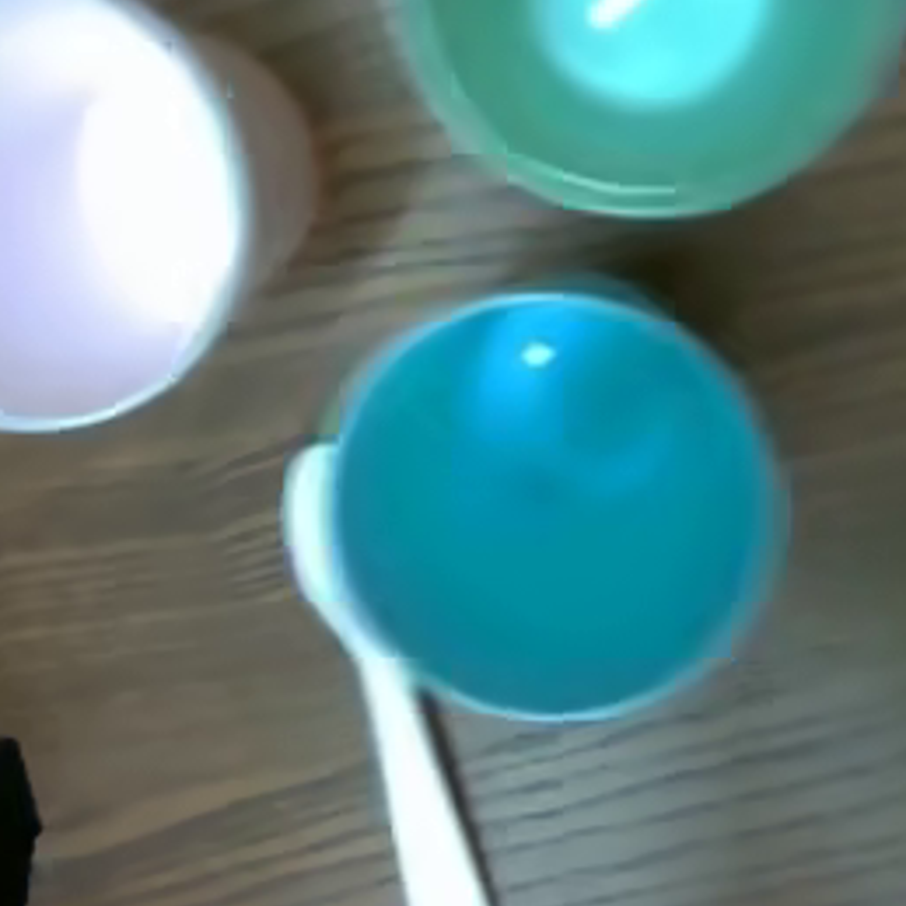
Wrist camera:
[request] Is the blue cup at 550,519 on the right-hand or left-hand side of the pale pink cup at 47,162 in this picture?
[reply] right
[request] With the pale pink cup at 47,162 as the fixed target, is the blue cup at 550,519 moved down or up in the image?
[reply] up
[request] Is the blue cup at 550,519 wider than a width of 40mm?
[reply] Yes.
